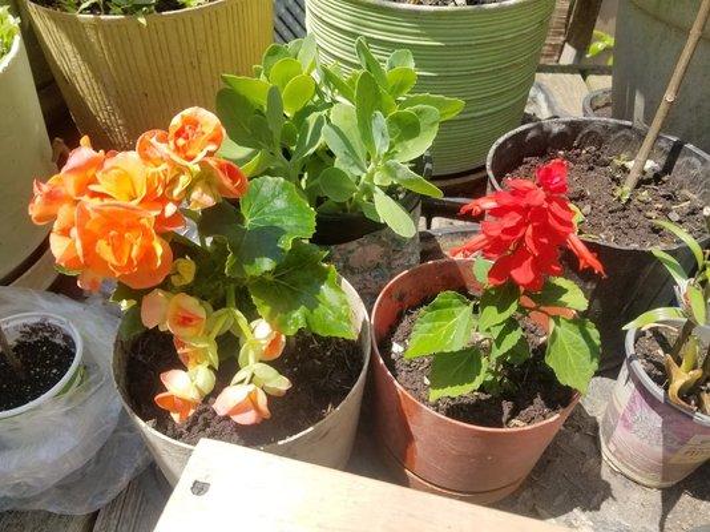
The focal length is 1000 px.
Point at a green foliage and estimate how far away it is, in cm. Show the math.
Pixel: (337, 128)
Opposite edges: (220, 91), (440, 192)
Size in pixels = √((440 − 220)² + (192 − 91)²) = 242 px
True size ≈ 19.2 cm
Depth = focal length × true size ÷ size in pixels = 1000 × 19.2 ÷ 242 = 79.3 cm
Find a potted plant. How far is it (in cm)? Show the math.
Pixel: (213, 297)
Opposite edges: (85, 137), (338, 464)
Size in pixels = √((338 − 85)² + (464 − 137)²) = 413 px
True size ≈ 28.9 cm
Depth = focal length × true size ÷ size in pixels = 1000 × 28.9 ÷ 413 = 70.0 cm
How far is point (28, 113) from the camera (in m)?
0.871
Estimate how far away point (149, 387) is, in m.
0.786
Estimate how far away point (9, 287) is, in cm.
91.0
